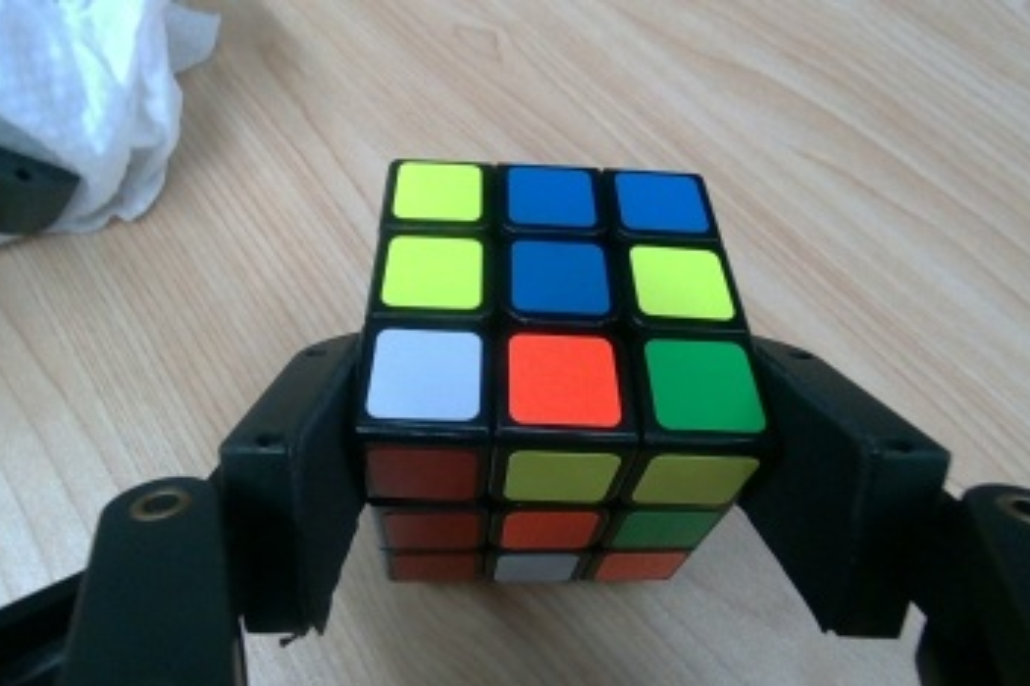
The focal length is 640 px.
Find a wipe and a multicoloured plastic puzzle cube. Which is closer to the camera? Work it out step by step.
Wipe: at (42, 75), depth ≈ 14.2 cm
Multicoloured plastic puzzle cube: at (560, 419), depth ≈ 7.5 cm
Compare the depths: 7.5 < 14.2
Answer: multicoloured plastic puzzle cube
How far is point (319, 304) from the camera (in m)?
0.16
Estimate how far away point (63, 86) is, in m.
0.14
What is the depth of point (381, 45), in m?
0.20
